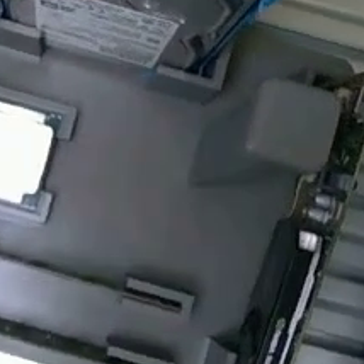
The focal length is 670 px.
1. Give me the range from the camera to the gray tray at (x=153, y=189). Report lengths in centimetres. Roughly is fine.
Roughly 37 centimetres.
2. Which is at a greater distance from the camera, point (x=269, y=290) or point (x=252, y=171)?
Point (x=269, y=290).
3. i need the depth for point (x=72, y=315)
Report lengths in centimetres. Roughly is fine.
Roughly 36 centimetres.
